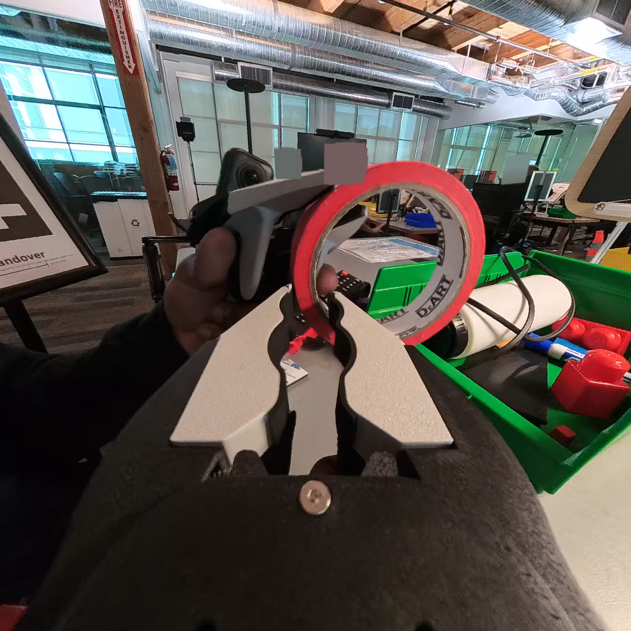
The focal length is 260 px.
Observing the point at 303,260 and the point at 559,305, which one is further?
the point at 559,305

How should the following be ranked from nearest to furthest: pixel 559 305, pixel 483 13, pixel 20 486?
pixel 20 486, pixel 559 305, pixel 483 13

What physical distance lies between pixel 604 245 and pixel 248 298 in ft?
2.09

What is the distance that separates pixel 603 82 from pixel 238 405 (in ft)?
24.71

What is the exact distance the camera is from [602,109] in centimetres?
472.2

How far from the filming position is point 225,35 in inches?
142.33

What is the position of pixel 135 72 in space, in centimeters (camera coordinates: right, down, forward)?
(-144.8, -195.0, 212.7)

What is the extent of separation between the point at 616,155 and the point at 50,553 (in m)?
0.84

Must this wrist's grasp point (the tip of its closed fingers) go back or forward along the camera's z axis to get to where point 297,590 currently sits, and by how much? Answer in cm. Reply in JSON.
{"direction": "back", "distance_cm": 11.3}

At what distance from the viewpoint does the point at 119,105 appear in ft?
12.54

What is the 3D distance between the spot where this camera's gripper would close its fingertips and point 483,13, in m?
5.75

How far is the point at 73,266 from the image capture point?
0.50 m

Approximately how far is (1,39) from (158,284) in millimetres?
5109

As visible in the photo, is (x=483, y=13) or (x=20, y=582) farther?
(x=483, y=13)

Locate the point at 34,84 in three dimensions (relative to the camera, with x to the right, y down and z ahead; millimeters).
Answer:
(-3622, -2971, 3407)

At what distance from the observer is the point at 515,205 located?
3.09m

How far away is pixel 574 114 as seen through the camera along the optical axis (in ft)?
16.22

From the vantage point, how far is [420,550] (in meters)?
0.04

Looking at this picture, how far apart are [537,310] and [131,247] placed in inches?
165.52

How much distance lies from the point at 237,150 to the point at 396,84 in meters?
6.35

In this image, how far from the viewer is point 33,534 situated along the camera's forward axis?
0.552ft

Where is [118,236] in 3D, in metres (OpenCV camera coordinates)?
(-2.487, -0.996, 3.336)

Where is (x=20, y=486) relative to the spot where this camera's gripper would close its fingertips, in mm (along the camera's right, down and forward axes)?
(-213, 140, 40)

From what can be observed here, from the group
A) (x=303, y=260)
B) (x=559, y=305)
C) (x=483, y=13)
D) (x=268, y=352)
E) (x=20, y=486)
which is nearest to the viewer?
(x=268, y=352)

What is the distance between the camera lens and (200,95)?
4.75 meters

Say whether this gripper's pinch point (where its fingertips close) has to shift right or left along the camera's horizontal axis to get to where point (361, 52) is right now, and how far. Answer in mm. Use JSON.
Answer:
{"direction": "right", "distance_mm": 691}

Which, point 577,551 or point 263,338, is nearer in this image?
point 263,338
